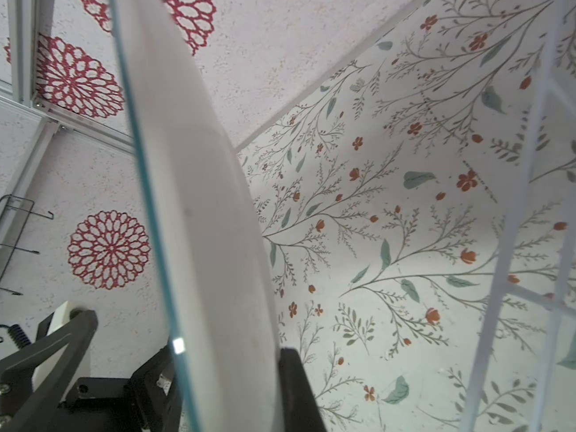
Prompt: Tell me the distance from the viewpoint to the surface at (3, 9). I need it in cm. No need to be exact. Leave out the unit.
Response: 43

Prompt: the surface at (536, 195) vs the surface at (426, 198), which is further away
Response: surface at (426, 198)

Prompt: is the surface at (423, 10) behind the surface at (363, 363) depth-wise
Reply YES or NO.
Response: YES

Prompt: I want to know how far the surface at (295, 317) is from the camera. I need it in cm. No need to be exact. Leave out the unit.
Response: 37

Prompt: what is distance of the surface at (529, 201) to the camera
I need it in cm. No need to be exact. Leave out the unit.
Response: 23

